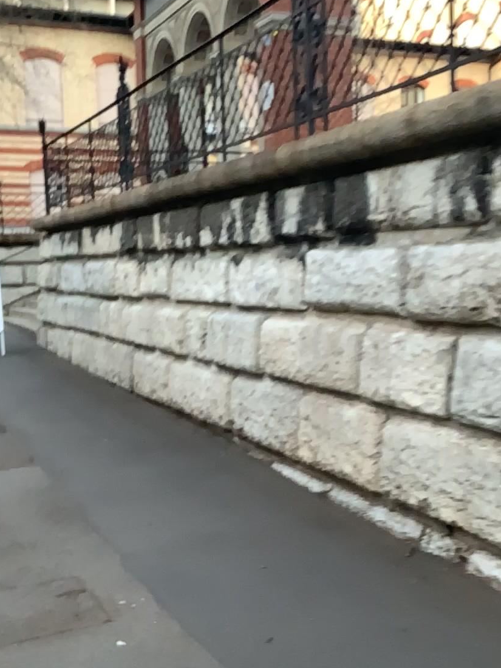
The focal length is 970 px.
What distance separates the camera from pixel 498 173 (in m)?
4.16

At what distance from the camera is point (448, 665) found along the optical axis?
324 centimetres

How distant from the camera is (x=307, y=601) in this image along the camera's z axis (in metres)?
3.88

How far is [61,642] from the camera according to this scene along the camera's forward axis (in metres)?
3.49

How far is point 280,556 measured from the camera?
4499mm

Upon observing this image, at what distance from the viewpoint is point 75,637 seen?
352 cm

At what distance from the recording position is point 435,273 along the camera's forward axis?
4561mm

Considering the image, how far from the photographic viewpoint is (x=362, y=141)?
4890 millimetres

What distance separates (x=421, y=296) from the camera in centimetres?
465
